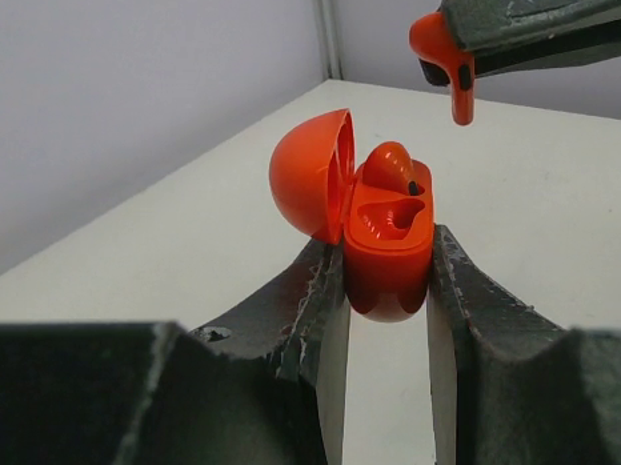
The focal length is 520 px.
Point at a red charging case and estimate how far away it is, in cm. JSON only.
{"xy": [376, 205], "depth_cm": 12.6}
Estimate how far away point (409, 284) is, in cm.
11.5
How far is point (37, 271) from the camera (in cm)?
52.3
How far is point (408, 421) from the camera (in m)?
0.351
